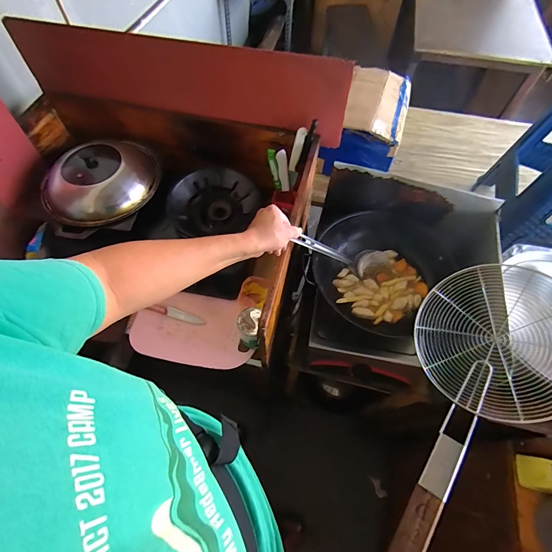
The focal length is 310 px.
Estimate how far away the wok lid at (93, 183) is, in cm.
86.6
